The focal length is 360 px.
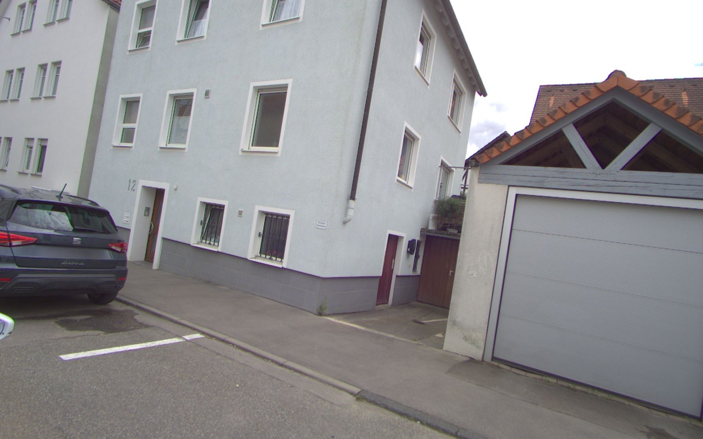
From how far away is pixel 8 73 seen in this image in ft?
50.6

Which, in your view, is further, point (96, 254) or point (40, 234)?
point (96, 254)

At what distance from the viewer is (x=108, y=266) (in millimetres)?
4996

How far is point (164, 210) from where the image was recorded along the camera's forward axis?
9161 mm

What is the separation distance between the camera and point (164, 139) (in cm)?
955

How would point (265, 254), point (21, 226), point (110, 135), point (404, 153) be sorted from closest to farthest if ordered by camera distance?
point (21, 226) → point (265, 254) → point (404, 153) → point (110, 135)

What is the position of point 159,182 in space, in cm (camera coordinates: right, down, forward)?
(-500, -118, 935)

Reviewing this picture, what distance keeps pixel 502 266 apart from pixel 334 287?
3.16 meters

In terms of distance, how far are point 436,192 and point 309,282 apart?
20.2 ft

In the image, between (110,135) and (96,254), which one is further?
(110,135)

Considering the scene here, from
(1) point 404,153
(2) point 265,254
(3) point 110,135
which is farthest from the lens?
(3) point 110,135

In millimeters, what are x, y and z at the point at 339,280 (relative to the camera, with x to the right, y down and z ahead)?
(-275, 982, 7210)

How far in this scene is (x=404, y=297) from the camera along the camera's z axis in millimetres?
10378

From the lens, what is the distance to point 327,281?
6.84 metres

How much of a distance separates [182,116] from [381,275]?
7.00 m

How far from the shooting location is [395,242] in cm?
968

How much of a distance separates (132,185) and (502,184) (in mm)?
9521

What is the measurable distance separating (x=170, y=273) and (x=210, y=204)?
1.95 metres

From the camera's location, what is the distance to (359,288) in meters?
7.99

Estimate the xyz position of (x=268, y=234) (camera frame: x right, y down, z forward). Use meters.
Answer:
(-1.86, 0.10, 7.93)

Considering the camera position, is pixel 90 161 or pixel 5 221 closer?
pixel 5 221

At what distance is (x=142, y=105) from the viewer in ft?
33.1

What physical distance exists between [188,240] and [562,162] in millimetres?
8155
